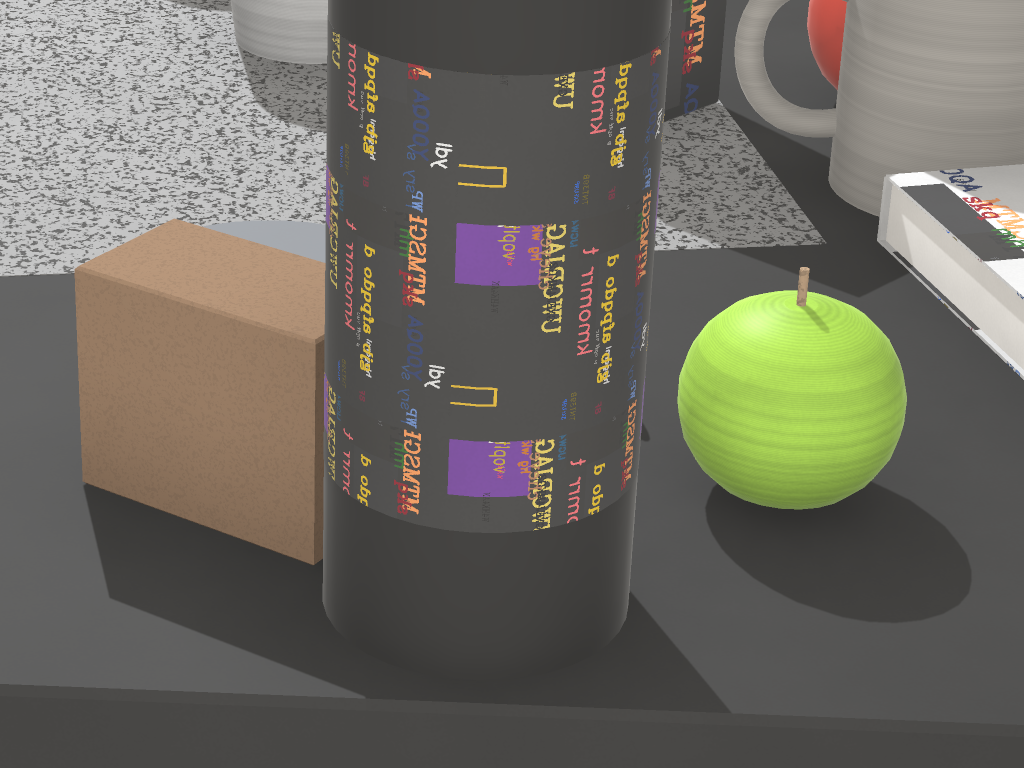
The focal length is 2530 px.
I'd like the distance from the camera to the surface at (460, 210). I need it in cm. 54.2
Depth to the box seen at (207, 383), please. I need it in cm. 63.3
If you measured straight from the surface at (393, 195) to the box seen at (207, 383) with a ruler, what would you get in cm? 10.8
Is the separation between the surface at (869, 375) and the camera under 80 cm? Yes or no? Yes
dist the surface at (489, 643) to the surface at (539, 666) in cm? 1.5
